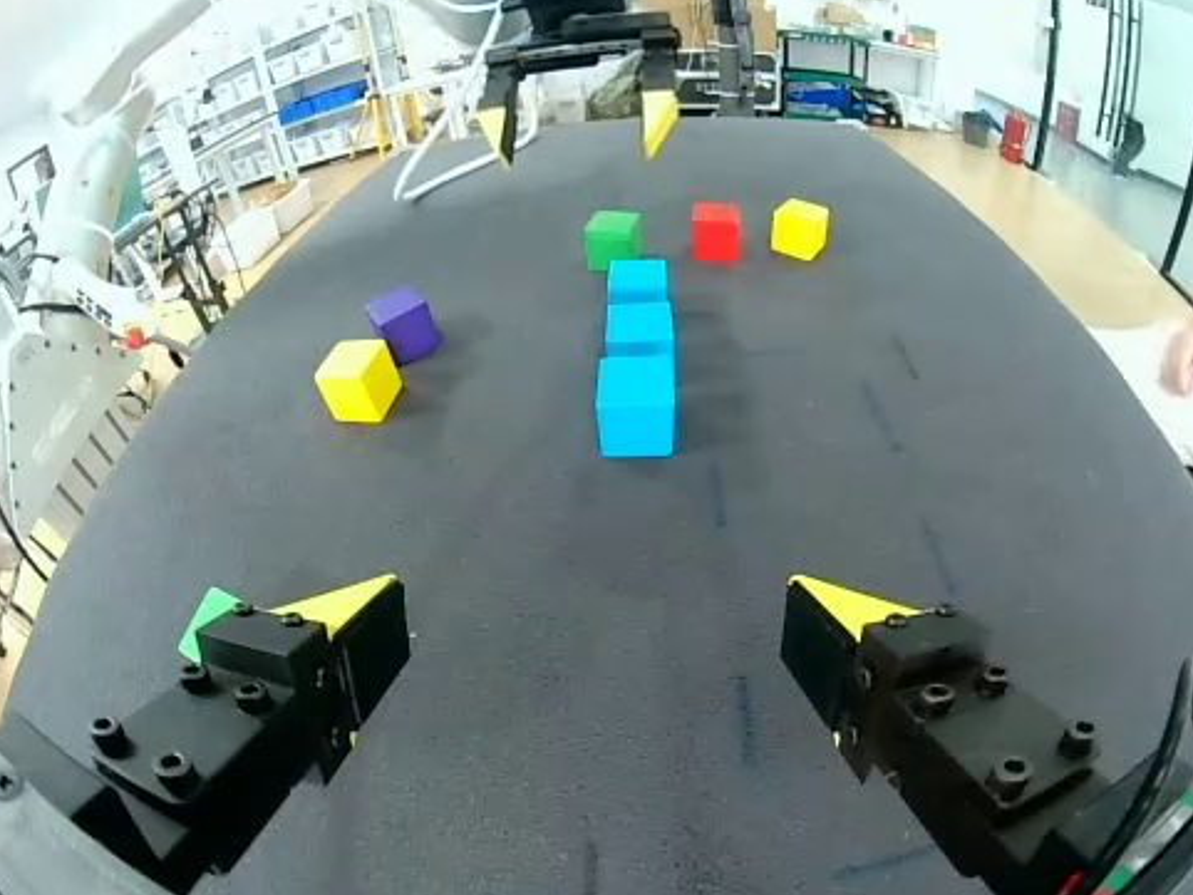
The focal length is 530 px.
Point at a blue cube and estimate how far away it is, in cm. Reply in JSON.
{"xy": [633, 383], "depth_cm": 20.6}
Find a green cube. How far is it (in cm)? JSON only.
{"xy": [611, 231], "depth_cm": 31.5}
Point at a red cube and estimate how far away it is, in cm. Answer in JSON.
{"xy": [715, 221], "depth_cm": 31.8}
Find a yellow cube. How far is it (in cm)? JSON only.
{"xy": [358, 380], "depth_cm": 22.6}
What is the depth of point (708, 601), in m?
0.167
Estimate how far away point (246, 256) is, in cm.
229.7
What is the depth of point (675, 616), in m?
0.164
